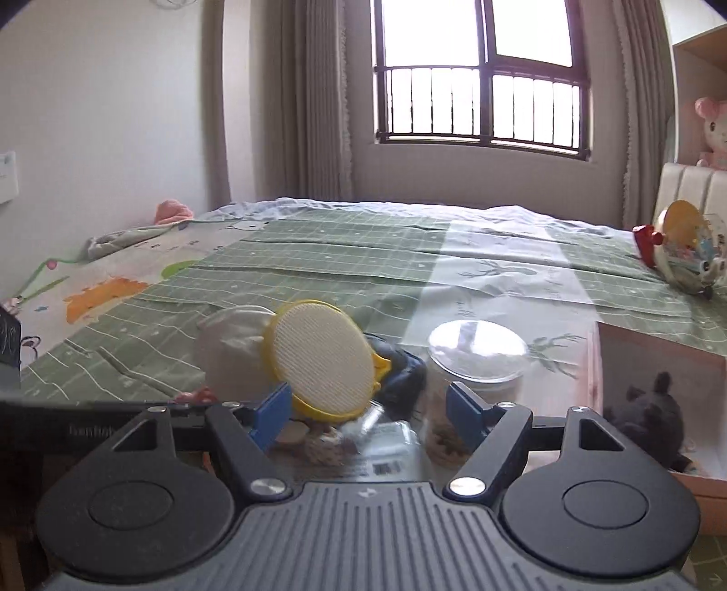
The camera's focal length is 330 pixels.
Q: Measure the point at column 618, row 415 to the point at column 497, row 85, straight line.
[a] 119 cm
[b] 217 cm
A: b
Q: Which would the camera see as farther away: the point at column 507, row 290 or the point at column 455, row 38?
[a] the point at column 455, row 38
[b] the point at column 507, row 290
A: a
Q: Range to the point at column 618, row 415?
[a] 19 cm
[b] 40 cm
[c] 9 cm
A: a
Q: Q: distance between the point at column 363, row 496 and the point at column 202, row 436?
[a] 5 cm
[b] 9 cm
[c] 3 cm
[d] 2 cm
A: a
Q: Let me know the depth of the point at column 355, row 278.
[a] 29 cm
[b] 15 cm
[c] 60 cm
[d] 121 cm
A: c
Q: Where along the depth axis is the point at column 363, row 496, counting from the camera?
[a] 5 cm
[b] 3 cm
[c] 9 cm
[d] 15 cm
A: a
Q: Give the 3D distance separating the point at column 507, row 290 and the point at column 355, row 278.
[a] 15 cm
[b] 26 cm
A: b
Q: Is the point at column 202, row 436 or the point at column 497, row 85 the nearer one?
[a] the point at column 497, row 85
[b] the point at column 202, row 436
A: b
